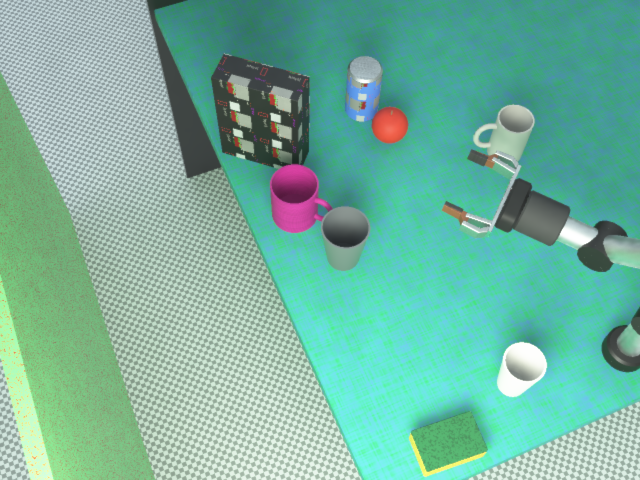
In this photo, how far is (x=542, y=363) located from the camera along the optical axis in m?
1.223

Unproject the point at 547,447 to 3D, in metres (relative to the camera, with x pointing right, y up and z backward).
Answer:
(0.544, -0.497, -1.888)

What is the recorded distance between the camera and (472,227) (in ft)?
4.030

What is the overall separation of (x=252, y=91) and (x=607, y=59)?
31.42 inches

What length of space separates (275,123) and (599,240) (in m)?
0.573

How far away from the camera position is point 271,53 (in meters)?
1.647

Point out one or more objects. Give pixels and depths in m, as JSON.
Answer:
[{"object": "can", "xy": [363, 88], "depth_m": 1.471}, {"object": "mug", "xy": [504, 137], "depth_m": 1.450}]

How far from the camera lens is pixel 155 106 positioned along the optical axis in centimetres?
238.4

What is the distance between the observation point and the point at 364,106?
4.974ft

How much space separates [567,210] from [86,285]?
116.3 centimetres

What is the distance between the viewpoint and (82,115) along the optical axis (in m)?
2.362

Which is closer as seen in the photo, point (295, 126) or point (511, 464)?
point (295, 126)

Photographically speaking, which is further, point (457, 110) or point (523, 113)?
point (457, 110)

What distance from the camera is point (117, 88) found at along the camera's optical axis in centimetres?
241.6

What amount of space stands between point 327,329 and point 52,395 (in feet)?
1.749

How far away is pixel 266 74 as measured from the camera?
133.7 cm

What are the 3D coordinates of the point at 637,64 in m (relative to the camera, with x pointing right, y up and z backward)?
(0.663, 0.367, -1.649)

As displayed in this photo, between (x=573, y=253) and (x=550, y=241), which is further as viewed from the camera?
(x=573, y=253)
